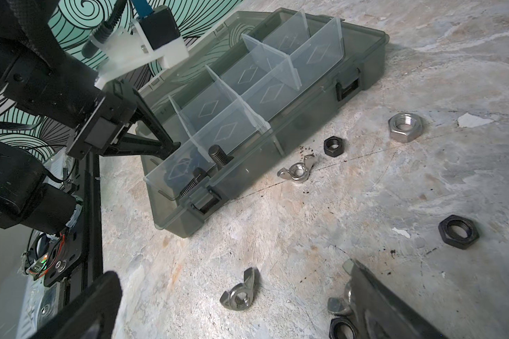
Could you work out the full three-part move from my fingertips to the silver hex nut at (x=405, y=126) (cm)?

16.5 centimeters to the right, 0.7 centimeters up and 14.2 centimeters forward to reach the silver hex nut at (x=405, y=126).

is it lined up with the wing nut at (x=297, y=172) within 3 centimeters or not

no

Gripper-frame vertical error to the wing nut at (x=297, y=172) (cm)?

The up/down move of the end effector in its own frame that lines it up with the wing nut at (x=297, y=172) is 4.4 centimeters down.

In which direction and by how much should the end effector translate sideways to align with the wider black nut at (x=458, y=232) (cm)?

Should be 15.9 centimeters to the right.

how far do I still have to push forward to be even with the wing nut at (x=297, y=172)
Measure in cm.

15.0 centimeters in the pointing direction.

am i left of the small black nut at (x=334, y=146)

yes

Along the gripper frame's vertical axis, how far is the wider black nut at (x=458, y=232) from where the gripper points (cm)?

The gripper's vertical error to the wider black nut at (x=458, y=232), expressed in its own frame, is 3.3 centimeters down.

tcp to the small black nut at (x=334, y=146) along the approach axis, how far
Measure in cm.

The small black nut at (x=334, y=146) is 15.7 centimeters ahead.

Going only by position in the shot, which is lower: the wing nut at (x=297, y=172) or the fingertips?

The fingertips are lower in the shot.

